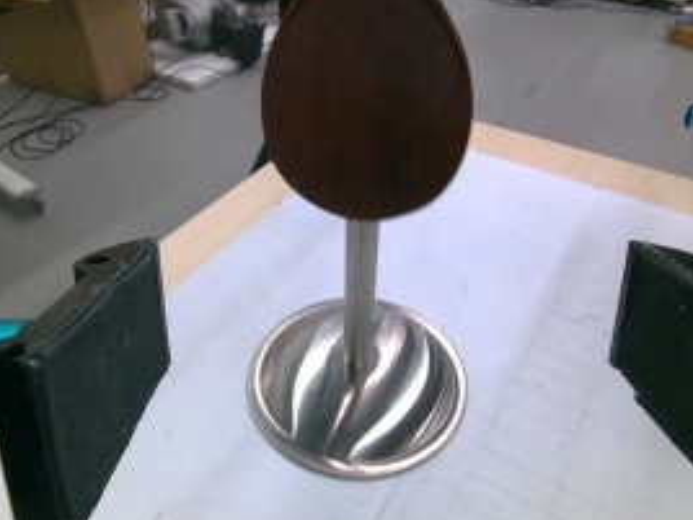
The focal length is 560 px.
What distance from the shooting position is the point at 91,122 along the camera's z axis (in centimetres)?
198.4

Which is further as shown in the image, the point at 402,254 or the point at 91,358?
the point at 402,254

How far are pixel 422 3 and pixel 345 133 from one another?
50 millimetres

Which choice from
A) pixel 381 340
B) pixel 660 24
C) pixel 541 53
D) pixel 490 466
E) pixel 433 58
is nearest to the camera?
pixel 433 58

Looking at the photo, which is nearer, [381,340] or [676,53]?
[381,340]

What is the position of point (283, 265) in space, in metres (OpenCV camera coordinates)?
(-0.054, 0.004, 0.479)

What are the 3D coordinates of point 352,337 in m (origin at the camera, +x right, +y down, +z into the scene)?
(0.004, 0.049, 0.357)

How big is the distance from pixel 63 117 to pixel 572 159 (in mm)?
1937

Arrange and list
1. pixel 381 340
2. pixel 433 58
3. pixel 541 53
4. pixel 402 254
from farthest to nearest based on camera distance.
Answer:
pixel 541 53
pixel 402 254
pixel 381 340
pixel 433 58

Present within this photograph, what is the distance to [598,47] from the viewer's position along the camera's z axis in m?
2.52

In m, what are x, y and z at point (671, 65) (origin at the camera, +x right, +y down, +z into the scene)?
(1.372, -0.822, 2.368)

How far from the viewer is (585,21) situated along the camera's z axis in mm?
2789

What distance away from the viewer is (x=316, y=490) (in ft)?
1.09

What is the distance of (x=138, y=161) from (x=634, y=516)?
1749 millimetres

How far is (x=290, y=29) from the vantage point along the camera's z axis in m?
0.18

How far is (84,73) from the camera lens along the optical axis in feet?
6.64

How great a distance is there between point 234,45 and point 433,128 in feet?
7.53

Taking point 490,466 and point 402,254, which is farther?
point 402,254

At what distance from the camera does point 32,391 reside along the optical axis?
2.37 inches

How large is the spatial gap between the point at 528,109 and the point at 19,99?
6.372 ft

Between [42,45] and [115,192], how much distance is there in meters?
0.81

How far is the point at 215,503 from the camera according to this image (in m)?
0.33

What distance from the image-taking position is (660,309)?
8.9 cm
